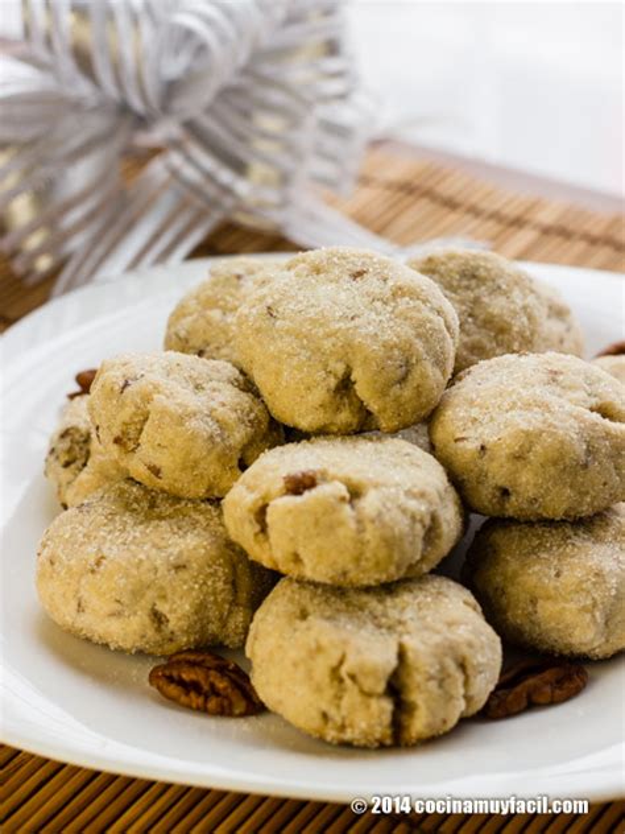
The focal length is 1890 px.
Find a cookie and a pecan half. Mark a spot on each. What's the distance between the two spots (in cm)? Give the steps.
Cookie: at (372, 660), depth ≈ 36.4 cm
Pecan half: at (206, 684), depth ≈ 39.0 cm
Offset in the image plane ≈ 3.4 cm
Depth offset = 39.0 - 36.4 = 2.6 cm
Straight-line distance = √(offset in the image plane² + depth offset²) = √(3.4² + 2.6²) = 4.3 cm
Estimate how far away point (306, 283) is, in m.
0.420
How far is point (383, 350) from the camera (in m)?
0.402
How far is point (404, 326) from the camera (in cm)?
40.7
